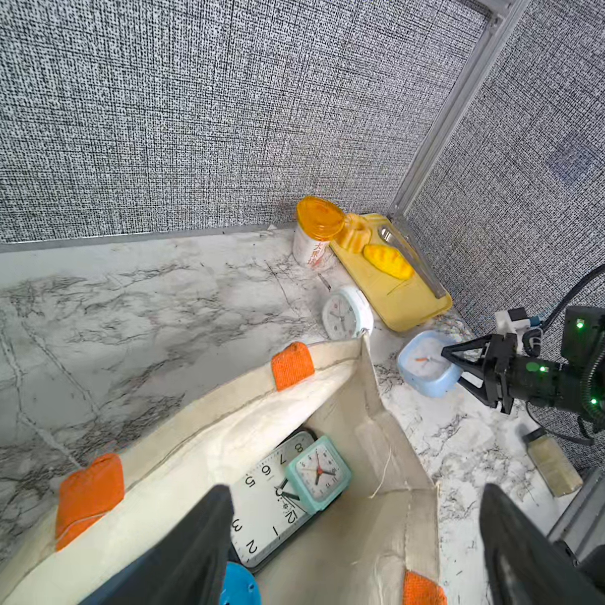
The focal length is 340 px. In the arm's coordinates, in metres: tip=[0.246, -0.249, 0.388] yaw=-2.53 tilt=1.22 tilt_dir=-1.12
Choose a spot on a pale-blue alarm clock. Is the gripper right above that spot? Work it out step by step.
Pale-blue alarm clock: pixel (425, 364)
Going straight down, the gripper lands at: (209, 593)
Offset right in the picture ≈ 0.242 m
Offset up in the picture ≈ 0.258 m
Picture right, in the arm's axes = (cos(yaw), sin(yaw)) = (cos(-2.53), sin(-2.53)) = (-0.819, -0.574)
Picture up, in the arm's axes = (-sin(yaw), cos(yaw)) = (0.574, -0.819)
Move = offset right × picture right + offset up × picture up = 0.242 × (-0.819, -0.574) + 0.258 × (0.574, -0.819) = (-0.050, -0.350) m
Goal = tip + move = (0.246, -0.249) + (-0.050, -0.350) = (0.196, -0.599) m
Distance to move = √((-0.050)² + (-0.350)²) = 0.354 m
Lined up (within 0.02 m)? 0.354 ≥ 0.02, so no
